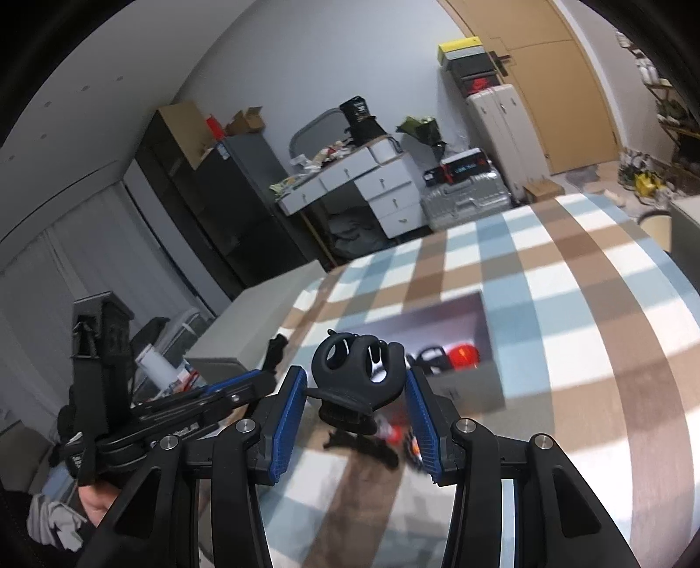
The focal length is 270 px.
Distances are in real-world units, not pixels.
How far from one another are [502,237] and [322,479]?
1.469ft

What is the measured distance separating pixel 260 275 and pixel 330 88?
1.759 meters

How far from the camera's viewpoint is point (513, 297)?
0.965ft

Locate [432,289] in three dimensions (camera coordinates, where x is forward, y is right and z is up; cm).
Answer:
(40.6, 11.5, 2.2)

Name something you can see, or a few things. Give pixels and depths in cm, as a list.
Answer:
- box (473, 387): 18.8 cm

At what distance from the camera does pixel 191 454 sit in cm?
6.3

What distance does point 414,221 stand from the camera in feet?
5.460

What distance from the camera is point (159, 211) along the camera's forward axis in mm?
2308

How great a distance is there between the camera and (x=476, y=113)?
111.9cm

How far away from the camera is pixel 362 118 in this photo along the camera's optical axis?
1.360 meters

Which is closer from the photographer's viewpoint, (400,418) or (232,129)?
(400,418)

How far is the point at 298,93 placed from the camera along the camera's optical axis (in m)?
1.642

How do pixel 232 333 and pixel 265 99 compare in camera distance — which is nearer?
pixel 232 333

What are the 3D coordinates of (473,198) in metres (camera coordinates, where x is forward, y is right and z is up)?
(1.209, 0.591, 0.534)

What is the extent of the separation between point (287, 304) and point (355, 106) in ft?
4.558

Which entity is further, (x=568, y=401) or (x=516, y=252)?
(x=516, y=252)

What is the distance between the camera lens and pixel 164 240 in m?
2.560

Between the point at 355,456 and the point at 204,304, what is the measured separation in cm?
339.4
